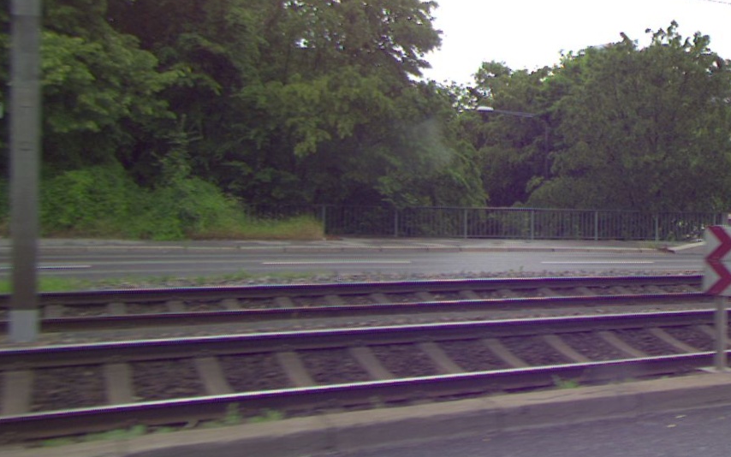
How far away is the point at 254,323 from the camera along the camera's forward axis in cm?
833

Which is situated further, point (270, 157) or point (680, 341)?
point (270, 157)

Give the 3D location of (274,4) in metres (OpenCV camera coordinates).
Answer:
(-3.29, -8.11, 33.00)

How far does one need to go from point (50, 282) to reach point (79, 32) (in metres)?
13.8

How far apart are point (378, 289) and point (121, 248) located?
8791 millimetres

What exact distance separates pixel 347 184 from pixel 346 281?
48.4 feet

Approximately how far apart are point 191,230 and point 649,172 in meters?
14.1

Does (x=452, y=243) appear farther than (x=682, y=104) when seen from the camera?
No

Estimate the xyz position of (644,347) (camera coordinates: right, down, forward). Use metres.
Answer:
(2.70, 1.12, 7.89)

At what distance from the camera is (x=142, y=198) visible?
25.1 metres

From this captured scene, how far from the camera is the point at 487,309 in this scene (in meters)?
9.04

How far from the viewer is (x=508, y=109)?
132 ft

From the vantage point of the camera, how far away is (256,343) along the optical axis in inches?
300

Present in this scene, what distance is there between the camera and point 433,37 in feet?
90.6

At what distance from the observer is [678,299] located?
9.81m

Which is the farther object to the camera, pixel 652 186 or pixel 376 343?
pixel 652 186

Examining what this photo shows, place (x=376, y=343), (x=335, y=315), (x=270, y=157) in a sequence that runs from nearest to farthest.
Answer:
(x=376, y=343), (x=335, y=315), (x=270, y=157)

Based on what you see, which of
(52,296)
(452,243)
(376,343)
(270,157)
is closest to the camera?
(376,343)

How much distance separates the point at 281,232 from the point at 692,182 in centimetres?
1445

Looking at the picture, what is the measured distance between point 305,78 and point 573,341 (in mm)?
19575

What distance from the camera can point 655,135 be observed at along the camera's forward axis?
3015 cm

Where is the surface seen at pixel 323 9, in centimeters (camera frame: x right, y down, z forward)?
(-119, -633, 2606)

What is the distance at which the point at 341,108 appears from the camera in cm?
2456
